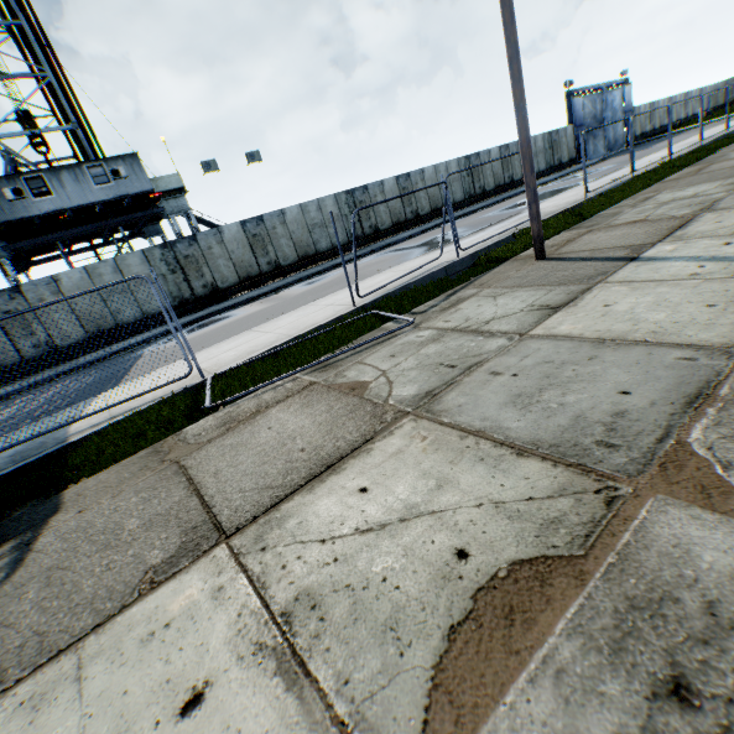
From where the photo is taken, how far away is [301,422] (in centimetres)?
455

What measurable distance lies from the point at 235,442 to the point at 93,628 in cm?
218

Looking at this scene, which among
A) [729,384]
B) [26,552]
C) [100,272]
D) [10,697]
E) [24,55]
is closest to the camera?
[10,697]

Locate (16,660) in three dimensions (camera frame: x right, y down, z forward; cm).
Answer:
(-230, 193, 256)

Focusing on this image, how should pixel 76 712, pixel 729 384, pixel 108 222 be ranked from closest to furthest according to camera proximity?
pixel 76 712 → pixel 729 384 → pixel 108 222

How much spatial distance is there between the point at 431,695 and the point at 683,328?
4.02 meters

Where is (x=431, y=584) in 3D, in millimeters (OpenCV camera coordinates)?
(356, 1207, 2162)

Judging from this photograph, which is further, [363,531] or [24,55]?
[24,55]

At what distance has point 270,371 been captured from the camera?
674 centimetres

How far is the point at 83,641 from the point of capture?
8.31ft

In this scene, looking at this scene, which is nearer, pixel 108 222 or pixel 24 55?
pixel 108 222

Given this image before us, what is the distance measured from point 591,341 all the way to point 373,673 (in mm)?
3798

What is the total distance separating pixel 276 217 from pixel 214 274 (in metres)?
4.69

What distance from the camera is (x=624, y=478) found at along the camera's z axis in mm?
2437

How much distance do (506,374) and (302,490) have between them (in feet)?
7.76

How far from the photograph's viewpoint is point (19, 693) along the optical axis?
2.31 meters

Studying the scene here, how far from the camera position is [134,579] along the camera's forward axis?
2.94 meters

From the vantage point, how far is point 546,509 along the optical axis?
2.40m

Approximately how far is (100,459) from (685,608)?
627cm

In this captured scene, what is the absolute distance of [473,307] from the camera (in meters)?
6.61

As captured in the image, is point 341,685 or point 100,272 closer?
point 341,685

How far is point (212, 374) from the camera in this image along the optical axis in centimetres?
776

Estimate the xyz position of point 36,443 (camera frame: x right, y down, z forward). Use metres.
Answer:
(-5.89, 1.37, 7.03)
